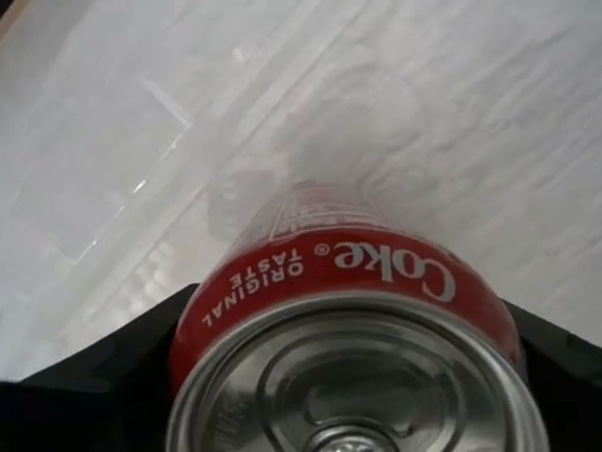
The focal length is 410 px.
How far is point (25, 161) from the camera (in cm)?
17.8
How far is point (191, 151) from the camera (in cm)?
17.1
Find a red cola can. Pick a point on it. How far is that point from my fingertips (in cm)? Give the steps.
Where the fingertips would meet: at (317, 301), depth: about 11.0 cm
Red cola can: at (346, 347), depth: about 6.5 cm
Forward = object depth - fingertip depth = 6.5 - 11.0 = -4.5 cm
Right of the fingertips: about 0.1 cm
Down from the fingertips: about 0.0 cm
Distance = sqrt(forward^2 + right^2 + down^2) = sqrt((-4.5)^2 + 0.1^2 + 0.0^2) = 4.5 cm
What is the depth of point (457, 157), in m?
0.163
